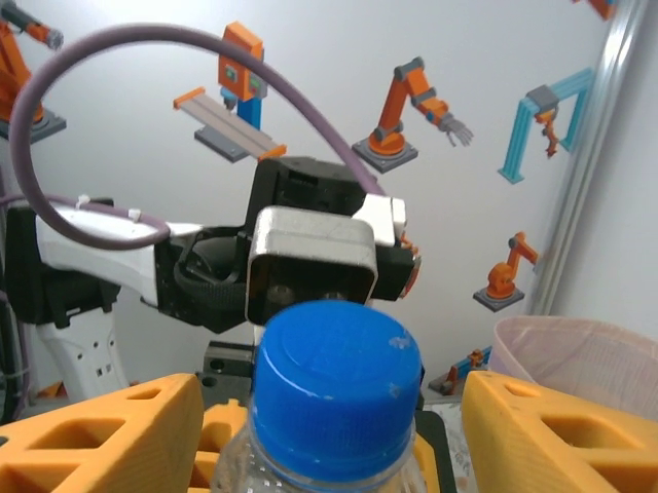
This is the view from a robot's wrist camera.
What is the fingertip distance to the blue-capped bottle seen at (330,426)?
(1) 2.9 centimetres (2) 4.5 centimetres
1
